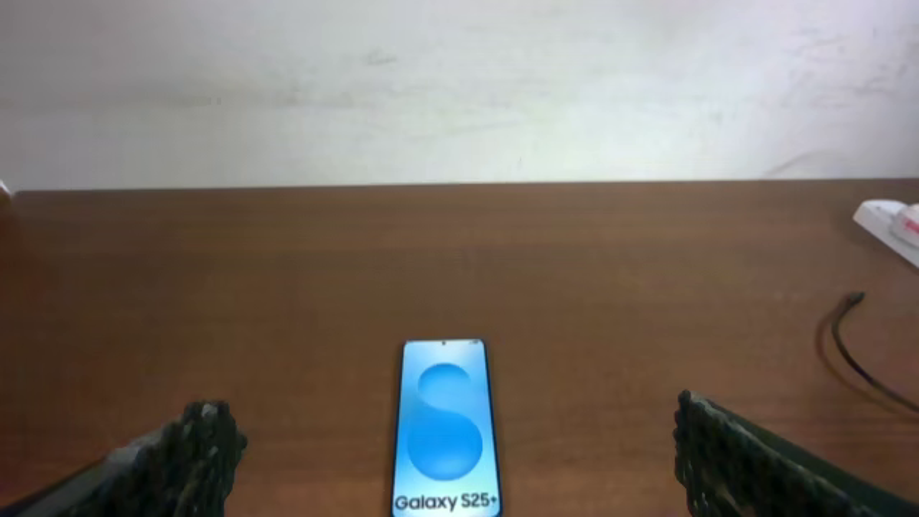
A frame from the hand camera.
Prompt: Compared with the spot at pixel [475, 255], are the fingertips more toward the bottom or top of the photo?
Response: Bottom

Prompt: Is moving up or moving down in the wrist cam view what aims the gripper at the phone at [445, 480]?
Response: Down

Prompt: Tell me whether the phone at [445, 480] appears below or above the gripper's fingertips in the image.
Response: Below

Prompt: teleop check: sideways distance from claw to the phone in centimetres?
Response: 1.0 cm left

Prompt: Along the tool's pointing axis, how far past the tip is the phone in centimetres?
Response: 15.3 cm

